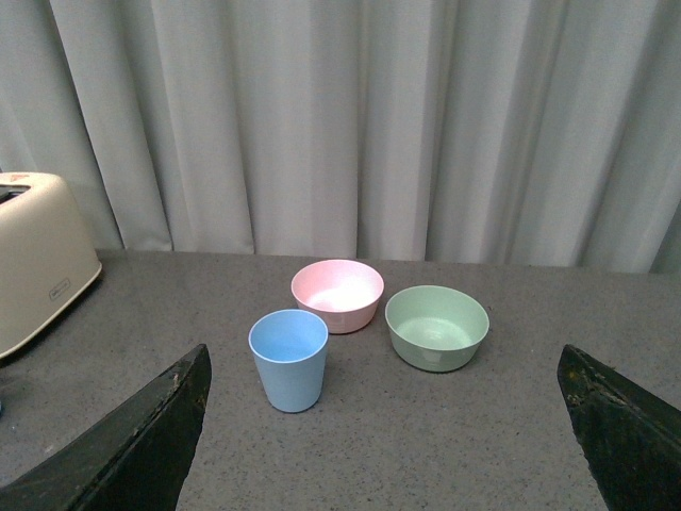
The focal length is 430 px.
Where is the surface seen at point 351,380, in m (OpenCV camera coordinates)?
(0.012, 0.133, 0.468)

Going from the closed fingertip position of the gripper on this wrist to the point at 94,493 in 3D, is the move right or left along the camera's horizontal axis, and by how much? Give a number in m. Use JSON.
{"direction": "left", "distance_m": 0.043}

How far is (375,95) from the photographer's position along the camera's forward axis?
595mm

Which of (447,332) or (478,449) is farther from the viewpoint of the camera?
(447,332)

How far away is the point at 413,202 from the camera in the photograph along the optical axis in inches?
25.46

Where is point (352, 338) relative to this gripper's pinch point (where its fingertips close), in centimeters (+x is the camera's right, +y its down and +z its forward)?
(0.7, 7.4, 42.9)

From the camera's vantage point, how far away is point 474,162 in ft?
2.081

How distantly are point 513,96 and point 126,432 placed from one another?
615mm

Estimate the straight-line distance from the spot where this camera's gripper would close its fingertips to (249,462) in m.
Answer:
0.337

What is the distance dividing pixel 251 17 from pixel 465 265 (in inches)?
18.57

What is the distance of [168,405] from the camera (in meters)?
0.079

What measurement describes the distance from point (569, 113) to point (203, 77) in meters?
0.505

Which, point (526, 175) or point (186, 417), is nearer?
point (186, 417)

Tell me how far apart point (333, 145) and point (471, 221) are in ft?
0.834

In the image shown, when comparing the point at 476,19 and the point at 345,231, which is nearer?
the point at 476,19

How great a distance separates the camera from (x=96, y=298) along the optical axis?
60.4cm

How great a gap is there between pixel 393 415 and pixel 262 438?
13.1 centimetres

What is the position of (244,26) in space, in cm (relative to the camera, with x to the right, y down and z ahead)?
(-12.6, -30.4, 54.6)

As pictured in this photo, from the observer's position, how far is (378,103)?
59.8 cm

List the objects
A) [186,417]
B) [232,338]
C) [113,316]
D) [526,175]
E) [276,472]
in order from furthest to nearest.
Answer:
[526,175]
[113,316]
[232,338]
[276,472]
[186,417]

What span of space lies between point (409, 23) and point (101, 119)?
0.430 metres

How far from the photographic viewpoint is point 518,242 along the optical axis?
0.724m

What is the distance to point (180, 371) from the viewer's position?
0.086 metres

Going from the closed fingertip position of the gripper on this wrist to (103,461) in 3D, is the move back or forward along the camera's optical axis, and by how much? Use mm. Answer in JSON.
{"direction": "back", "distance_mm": 37}

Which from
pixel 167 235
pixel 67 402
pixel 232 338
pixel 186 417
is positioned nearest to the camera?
pixel 186 417

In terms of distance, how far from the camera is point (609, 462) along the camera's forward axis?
0.273ft

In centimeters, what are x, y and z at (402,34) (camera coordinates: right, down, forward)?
(7.8, -28.5, 53.1)
